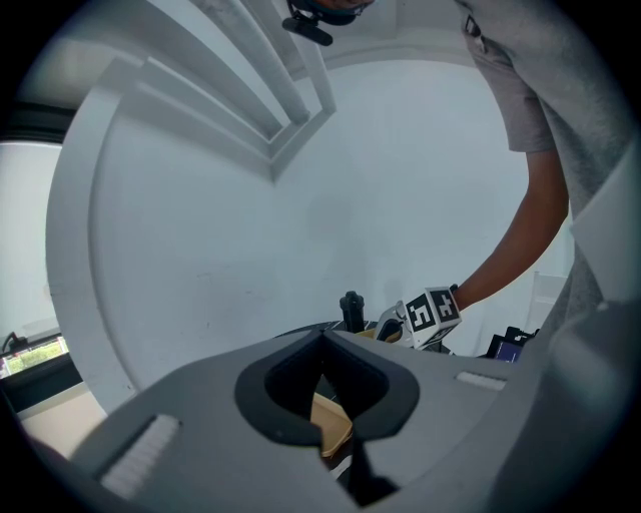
Estimate depth: the point at column 253, row 180. Tell me briefly.
The distance from the camera to the point at column 253, row 180 is 75.0 cm.

Estimate depth: the point at column 427, row 260. Tell me briefly.
The distance from the camera to the point at column 427, row 260 is 72.6 cm.

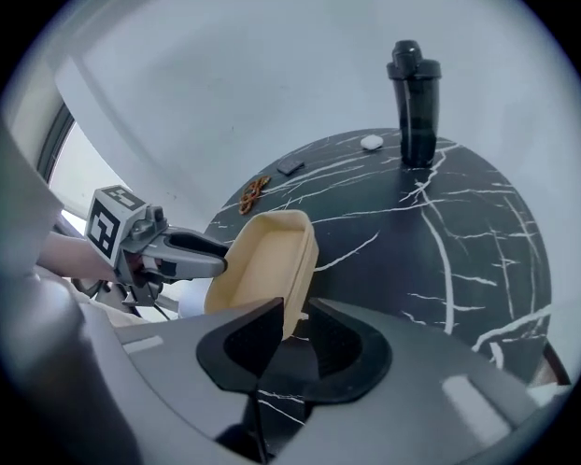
Estimate depth: the point at column 234, row 326. Tell me briefly.
The distance from the camera to the point at column 234, row 326 is 6.4 cm.

Estimate depth: the point at column 374, row 304. Tell me briefly.
The distance from the camera to the point at column 374, row 304 is 12.9 cm.

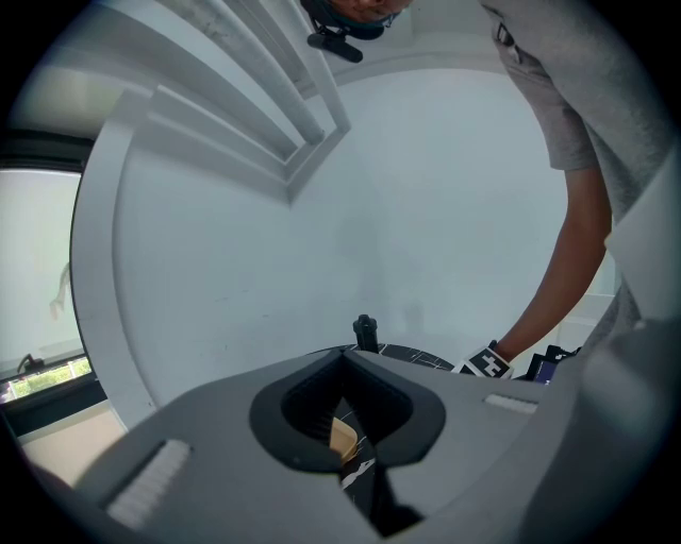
Estimate depth: the point at column 446, row 183. Tell me briefly.
The distance from the camera to the point at column 446, row 183 is 69.1 cm.

Estimate depth: the point at column 358, row 239. Tell me briefly.
The distance from the camera to the point at column 358, row 239 is 88.5 cm.

